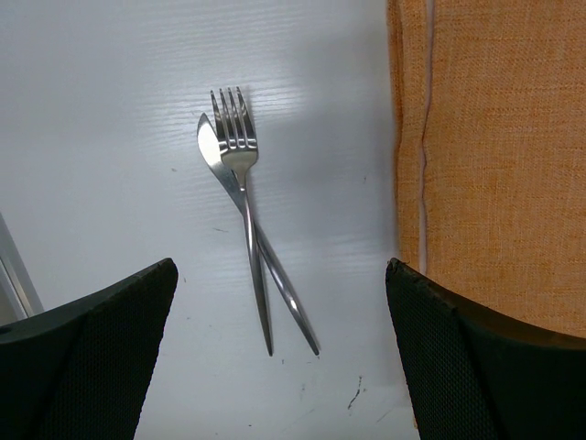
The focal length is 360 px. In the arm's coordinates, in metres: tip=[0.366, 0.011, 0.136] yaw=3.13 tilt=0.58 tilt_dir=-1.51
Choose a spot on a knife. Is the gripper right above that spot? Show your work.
Knife: pixel (275, 266)
Where the gripper would land: (293, 196)
Offset right in the picture ≈ -0.014 m
Offset up in the picture ≈ -0.057 m
Picture right, in the arm's axes = (cos(yaw), sin(yaw)) = (cos(3.13), sin(3.13)) = (-1.000, 0.012)
Picture up, in the arm's axes = (-sin(yaw), cos(yaw)) = (-0.012, -1.000)
Move = offset right * picture right + offset up * picture up = -0.014 * (-1.000, 0.012) + (-0.057) * (-0.012, -1.000) = (0.015, 0.057) m
Target = tip + move = (0.366, 0.011) + (0.015, 0.057) = (0.381, 0.068) m
Length of the move = sqrt(0.015^2 + 0.057^2) = 0.059 m
Lined up (within 0.02 m)? 0.059 >= 0.02, so no
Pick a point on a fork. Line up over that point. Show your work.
Fork: pixel (240, 156)
Where the gripper would land: (293, 196)
Offset right in the picture ≈ -0.037 m
Offset up in the picture ≈ 0.030 m
Picture right, in the arm's axes = (cos(yaw), sin(yaw)) = (cos(3.13), sin(3.13)) = (-1.000, 0.012)
Picture up, in the arm's axes = (-sin(yaw), cos(yaw)) = (-0.012, -1.000)
Move = offset right * picture right + offset up * picture up = -0.037 * (-1.000, 0.012) + 0.030 * (-0.012, -1.000) = (0.037, -0.030) m
Target = tip + move = (0.366, 0.011) + (0.037, -0.030) = (0.403, -0.019) m
Length of the move = sqrt(0.037^2 + (-0.030)^2) = 0.048 m
Lined up before moving (within 0.02 m)? 0.048 >= 0.02, so no
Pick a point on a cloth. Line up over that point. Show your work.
Cloth: pixel (494, 137)
Where the gripper would land: (293, 196)
Offset right in the picture ≈ 0.132 m
Offset up in the picture ≈ 0.045 m
Picture right, in the arm's axes = (cos(yaw), sin(yaw)) = (cos(3.13), sin(3.13)) = (-1.000, 0.012)
Picture up, in the arm's axes = (-sin(yaw), cos(yaw)) = (-0.012, -1.000)
Move = offset right * picture right + offset up * picture up = 0.132 * (-1.000, 0.012) + 0.045 * (-0.012, -1.000) = (-0.133, -0.043) m
Target = tip + move = (0.366, 0.011) + (-0.133, -0.043) = (0.233, -0.032) m
Length of the move = sqrt((-0.133)^2 + (-0.043)^2) = 0.140 m
Lined up before moving (within 0.02 m)? 0.140 >= 0.02, so no
